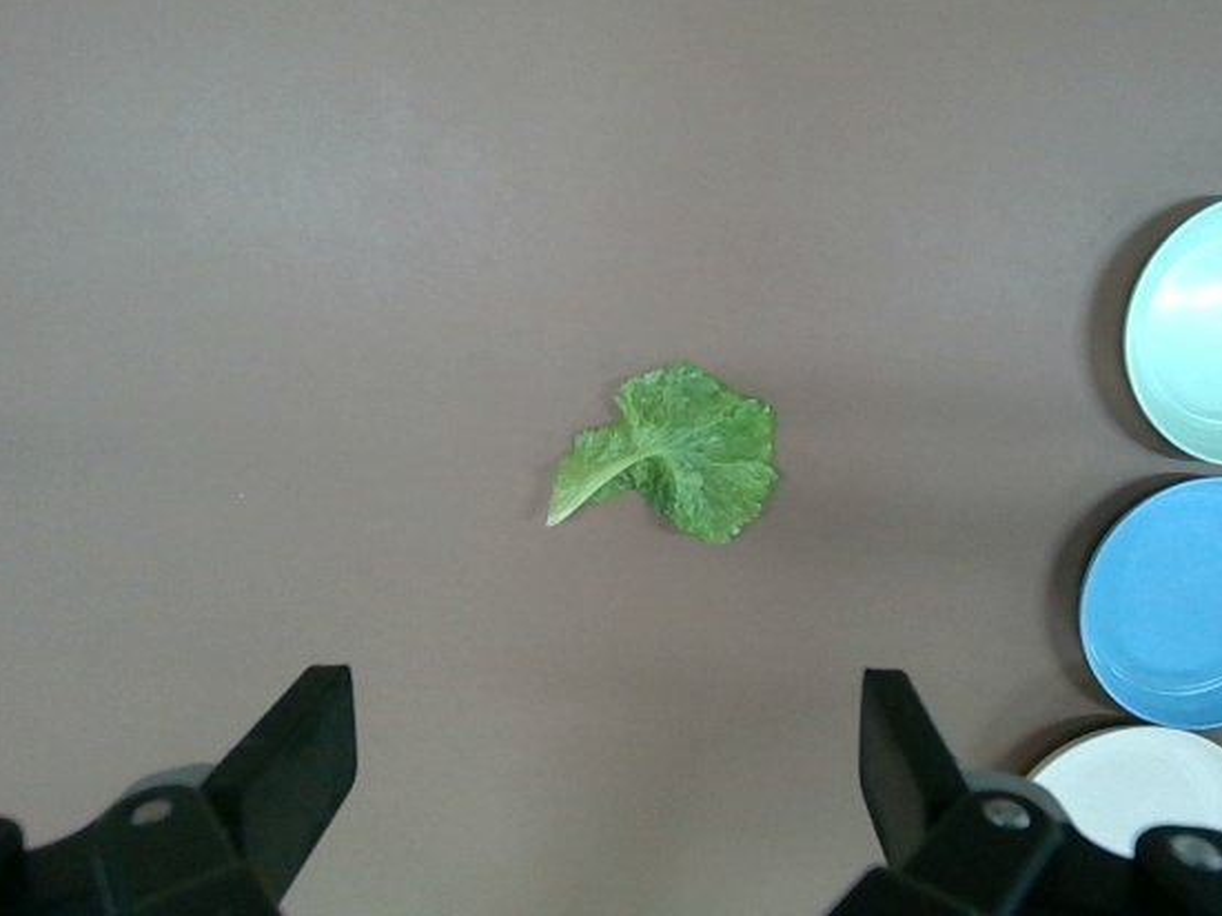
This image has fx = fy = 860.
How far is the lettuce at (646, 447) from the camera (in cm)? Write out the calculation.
Actual size ~ 14.3 cm
Edge pixels: (574, 439), (772, 462)
Apparent size = sqrt((772 - 574)**2 + (462 - 439)**2) = 199 px
Depth = focal length * actual size / apparent size = 860 * 14.3 / 199 = 61.8 cm
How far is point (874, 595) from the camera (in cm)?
65.1
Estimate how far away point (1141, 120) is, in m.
0.618
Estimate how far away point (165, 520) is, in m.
0.607
